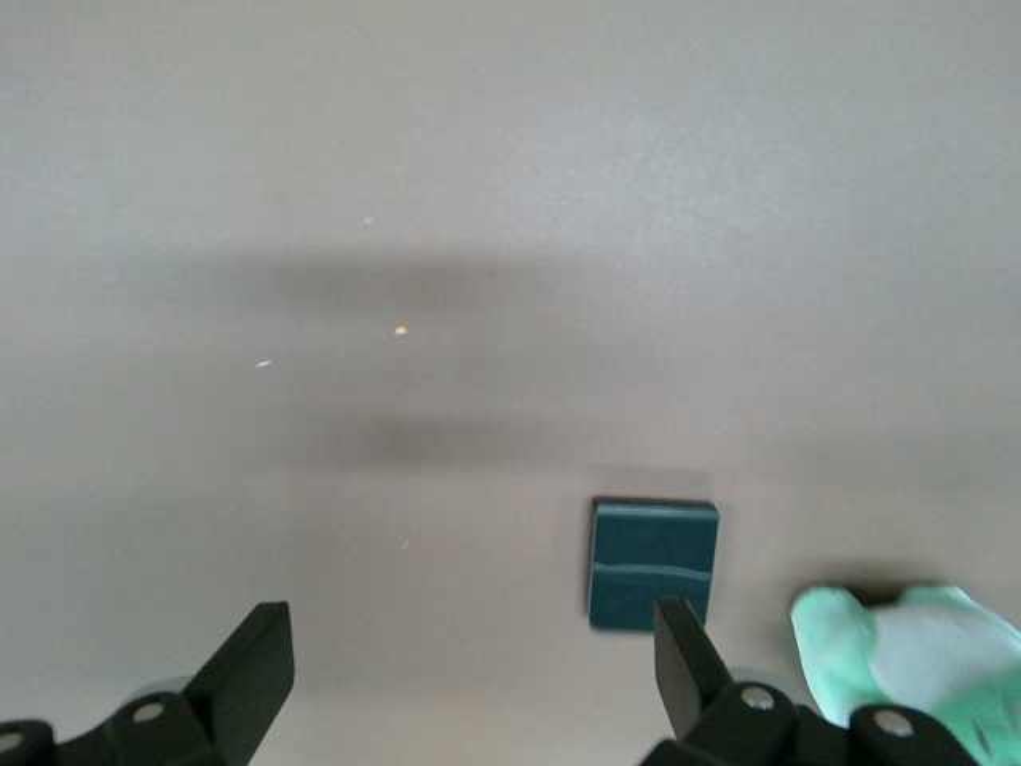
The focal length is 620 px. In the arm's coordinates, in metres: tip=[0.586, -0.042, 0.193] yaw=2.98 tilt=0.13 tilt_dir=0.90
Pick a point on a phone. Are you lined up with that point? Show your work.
Phone: at (653, 562)
Spot straight below the gripper: (513, 413)
Gap right in the picture ≈ 0.082 m
Gap up in the picture ≈ -0.088 m
Picture right, in the arm's axes = (cos(yaw), sin(yaw)) = (cos(2.98), sin(2.98)) = (-0.987, 0.161)
Picture up, in the arm's axes = (-sin(yaw), cos(yaw)) = (-0.161, -0.987)
Move = gap right × picture right + gap up × picture up = 0.082 × (-0.987, 0.161) + (-0.088) × (-0.161, -0.987) = (-0.067, 0.100) m
Goal = tip + move = (0.586, -0.042) + (-0.067, 0.100) = (0.519, 0.058) m
Length of the move = √((-0.067)² + 0.100²) = 0.120 m
Lined up (within 0.02 m)? 0.120 ≥ 0.02, so no
